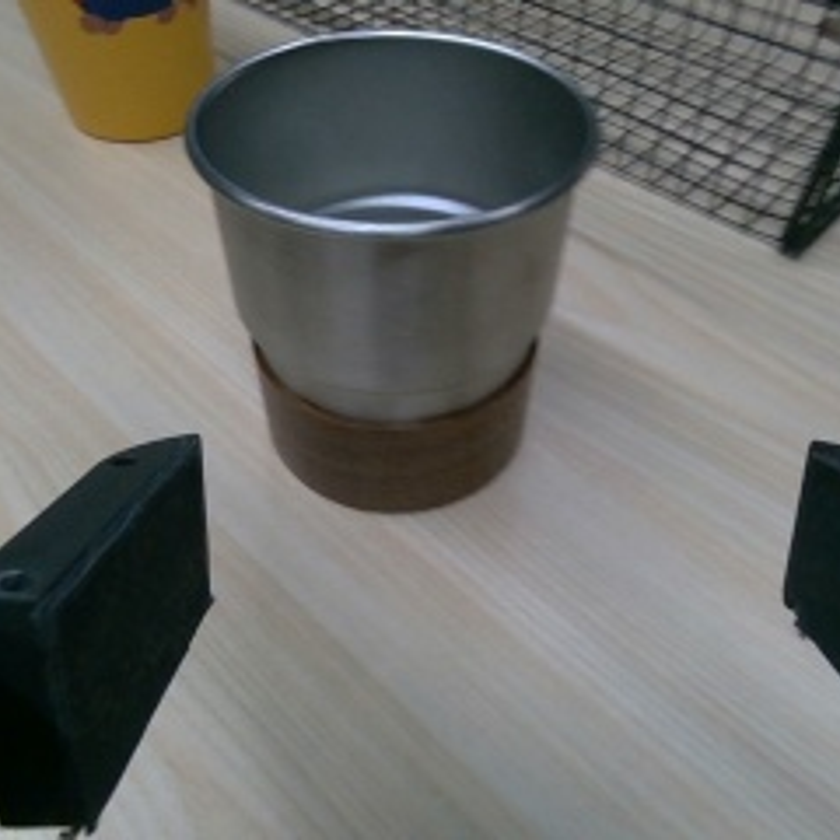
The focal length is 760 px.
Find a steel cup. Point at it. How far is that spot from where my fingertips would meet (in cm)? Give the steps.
Where the fingertips would meet: pixel (482, 464), depth ≈ 11.2 cm
Steel cup: pixel (393, 264), depth ≈ 12.6 cm
Forward = object depth - fingertip depth = 12.6 - 11.2 = 1.4 cm
Right of the fingertips ≈ -1.4 cm
Down from the fingertips ≈ -3.2 cm
Straight-line distance = √(forward² + right² + down²) = √(1.4² + (-1.4)² + (-3.2)²) = 3.8 cm
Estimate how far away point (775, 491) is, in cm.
19.1
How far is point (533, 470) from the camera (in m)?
0.194
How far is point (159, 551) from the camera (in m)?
0.081
